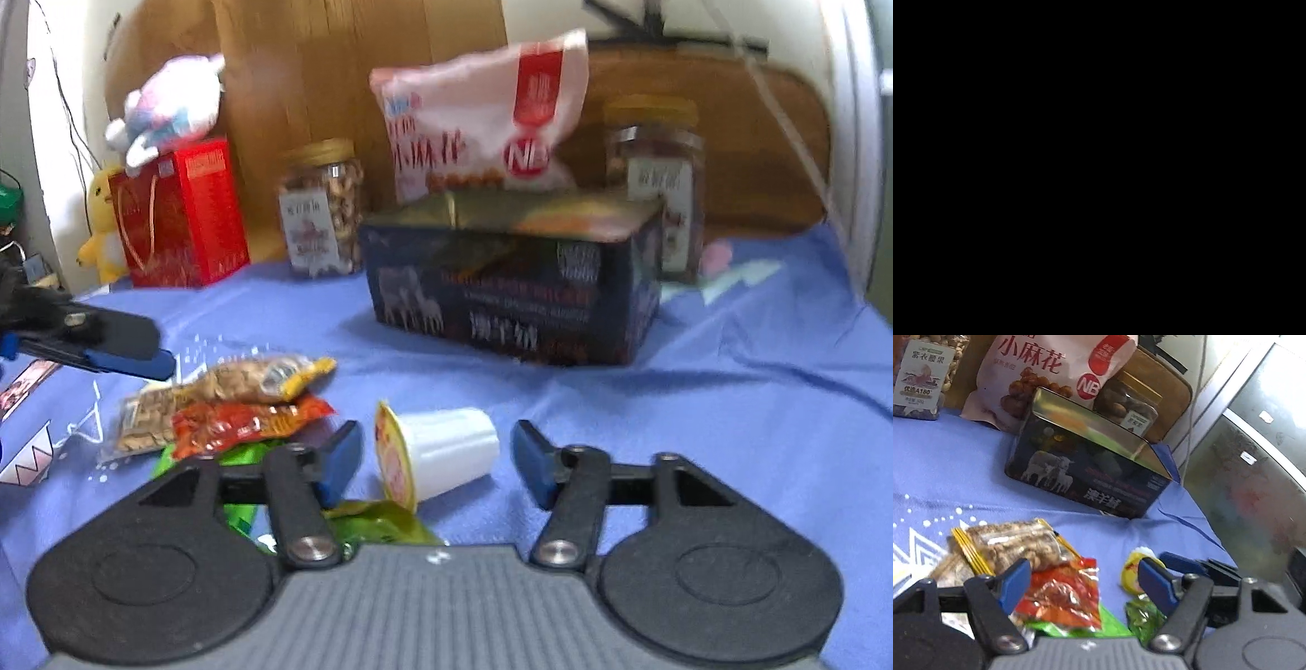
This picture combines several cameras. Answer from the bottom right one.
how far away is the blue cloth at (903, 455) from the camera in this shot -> approx. 0.214m
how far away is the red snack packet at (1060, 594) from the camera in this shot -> approx. 0.185m
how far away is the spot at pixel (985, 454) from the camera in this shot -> approx. 0.310m
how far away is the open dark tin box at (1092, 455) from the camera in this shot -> approx. 0.306m
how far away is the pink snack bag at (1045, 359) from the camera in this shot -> approx. 0.338m
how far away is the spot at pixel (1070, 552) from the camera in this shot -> approx. 0.223m
